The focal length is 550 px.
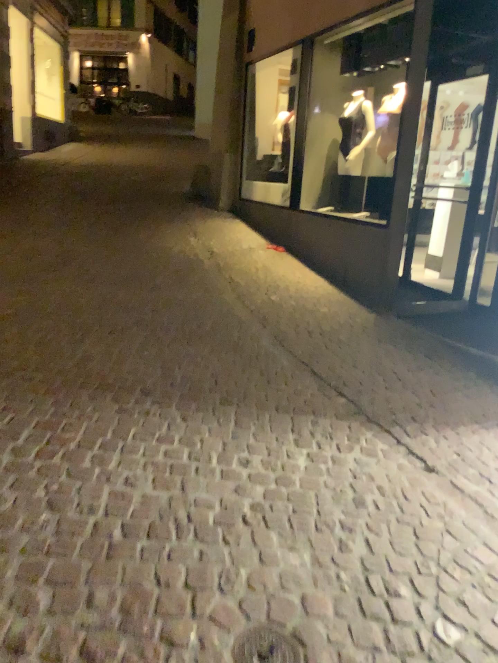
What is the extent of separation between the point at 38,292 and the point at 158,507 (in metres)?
2.48

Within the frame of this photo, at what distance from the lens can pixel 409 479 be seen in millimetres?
2516

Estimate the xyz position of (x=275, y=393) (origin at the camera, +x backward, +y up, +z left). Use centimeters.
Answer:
(-312, -40, -15)

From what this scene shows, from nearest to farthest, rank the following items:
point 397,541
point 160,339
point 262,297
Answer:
point 397,541
point 160,339
point 262,297

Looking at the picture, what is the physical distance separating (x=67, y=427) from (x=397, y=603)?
151cm

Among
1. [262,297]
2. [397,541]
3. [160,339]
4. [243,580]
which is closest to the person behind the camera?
[243,580]

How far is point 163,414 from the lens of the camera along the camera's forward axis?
106 inches

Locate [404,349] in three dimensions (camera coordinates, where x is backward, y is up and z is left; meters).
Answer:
(-3.96, -0.18, -1.13)

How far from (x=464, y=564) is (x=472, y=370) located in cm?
193

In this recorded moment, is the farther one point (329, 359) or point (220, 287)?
point (220, 287)

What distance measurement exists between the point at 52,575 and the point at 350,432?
166 cm

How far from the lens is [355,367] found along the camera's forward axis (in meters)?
3.60

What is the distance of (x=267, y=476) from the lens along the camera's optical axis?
7.73 feet

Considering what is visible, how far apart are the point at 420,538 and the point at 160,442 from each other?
1151 mm

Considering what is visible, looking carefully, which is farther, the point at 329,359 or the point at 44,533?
the point at 329,359

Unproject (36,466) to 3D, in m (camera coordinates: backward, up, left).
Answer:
(-2.14, -0.56, 0.83)

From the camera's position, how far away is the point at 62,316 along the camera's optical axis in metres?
3.65

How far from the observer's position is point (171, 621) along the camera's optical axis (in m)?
1.57

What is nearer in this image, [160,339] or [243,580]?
[243,580]

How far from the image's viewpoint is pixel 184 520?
1996 mm

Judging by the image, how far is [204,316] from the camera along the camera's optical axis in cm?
411

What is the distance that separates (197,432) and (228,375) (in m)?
0.68

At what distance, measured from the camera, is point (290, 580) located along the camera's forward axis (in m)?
1.80
